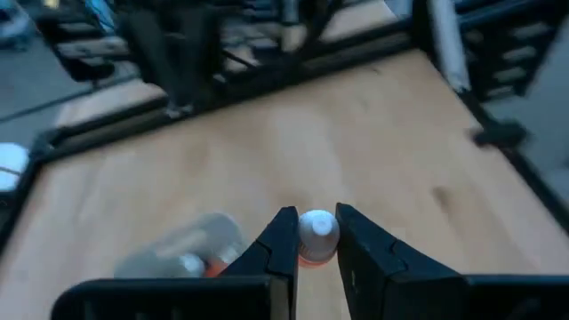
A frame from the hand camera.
Which of these two is further from the camera: the point at (292, 83), the point at (308, 303)? Answer: point at (292, 83)
What's the as-the-crow-flies distance from the point at (242, 65) to the point at (141, 140) (inches)? Round it. Answer: 9
Assess if the point at (242, 65) is at a larger distance from the camera than the point at (196, 224). Answer: yes
Next, the distance between the point at (356, 292) and the point at (292, 83). Answer in inches. Round it. Answer: 18
Guess how far the point at (141, 140) is from the lens. Answer in inches. Round it. Answer: 20
Along the viewing direction, how far away is the point at (81, 71) (inches)? Round it. Answer: 9
Give the depth of the point at (356, 292) relative to the camera. Answer in inches. Round it. Answer: 3
What's the 3D distance the point at (196, 224) to the point at (81, 71) (inches)? Round it. Answer: 7
